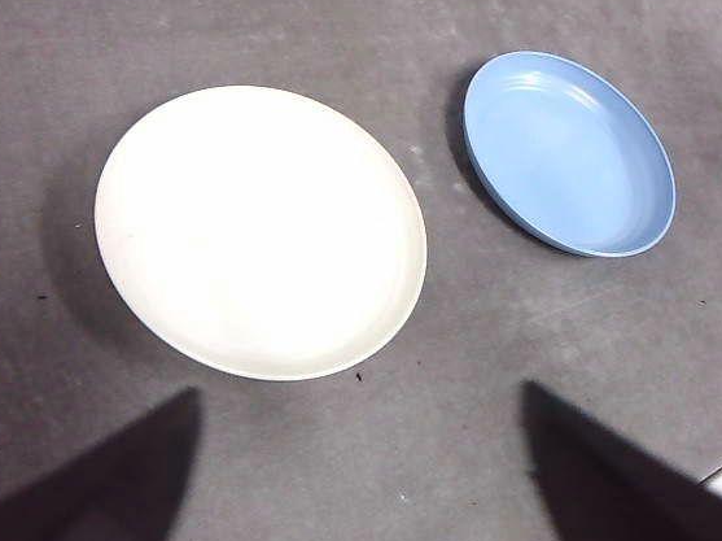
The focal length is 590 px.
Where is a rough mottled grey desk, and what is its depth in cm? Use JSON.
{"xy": [329, 13], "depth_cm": 49.1}
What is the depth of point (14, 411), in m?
0.292
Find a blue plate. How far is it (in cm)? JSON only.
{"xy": [568, 153], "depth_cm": 50.9}
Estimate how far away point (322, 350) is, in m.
0.351
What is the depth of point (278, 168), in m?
0.404
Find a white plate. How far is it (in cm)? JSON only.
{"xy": [262, 234], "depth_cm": 38.1}
